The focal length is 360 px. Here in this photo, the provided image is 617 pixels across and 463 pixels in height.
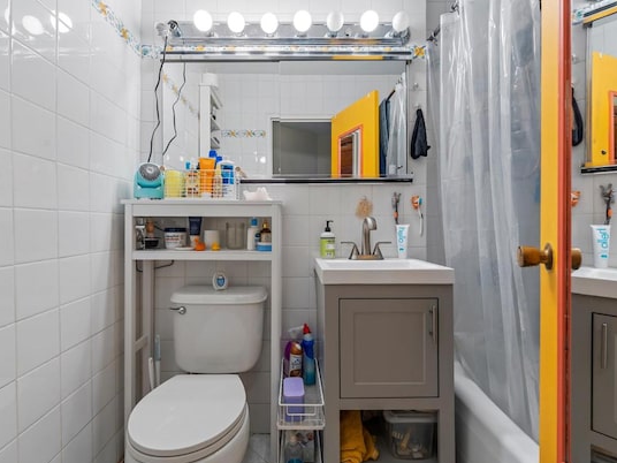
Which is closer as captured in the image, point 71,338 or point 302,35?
point 71,338

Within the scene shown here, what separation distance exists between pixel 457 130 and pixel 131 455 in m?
1.59

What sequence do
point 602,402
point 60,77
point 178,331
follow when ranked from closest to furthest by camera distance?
point 602,402, point 60,77, point 178,331

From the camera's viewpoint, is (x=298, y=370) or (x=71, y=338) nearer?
(x=71, y=338)

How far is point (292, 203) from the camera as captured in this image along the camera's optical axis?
1764mm

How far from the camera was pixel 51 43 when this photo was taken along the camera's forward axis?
1068 millimetres

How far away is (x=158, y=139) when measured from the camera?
1.75 metres

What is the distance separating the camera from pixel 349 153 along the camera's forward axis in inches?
69.3

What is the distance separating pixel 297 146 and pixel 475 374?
1240 millimetres

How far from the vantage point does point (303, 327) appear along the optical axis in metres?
1.68

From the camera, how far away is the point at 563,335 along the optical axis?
2.44 feet

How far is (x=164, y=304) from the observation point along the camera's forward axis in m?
1.74

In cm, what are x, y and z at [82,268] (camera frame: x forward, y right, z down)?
(124, -81, 13)

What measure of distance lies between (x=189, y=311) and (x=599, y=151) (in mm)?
1461

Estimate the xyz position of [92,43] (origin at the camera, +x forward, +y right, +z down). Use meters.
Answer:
(1.30, -0.81, -0.71)

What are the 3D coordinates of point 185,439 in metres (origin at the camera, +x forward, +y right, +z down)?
(1.03, -0.36, 0.60)

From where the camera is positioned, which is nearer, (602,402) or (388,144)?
(602,402)

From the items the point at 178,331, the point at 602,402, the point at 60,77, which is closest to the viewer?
the point at 602,402

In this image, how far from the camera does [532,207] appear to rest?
41.3 inches

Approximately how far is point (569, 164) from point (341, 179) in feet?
3.54

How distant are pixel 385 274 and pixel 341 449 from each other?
0.65 metres

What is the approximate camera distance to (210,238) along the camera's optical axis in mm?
1626

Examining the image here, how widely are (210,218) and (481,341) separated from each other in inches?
49.8
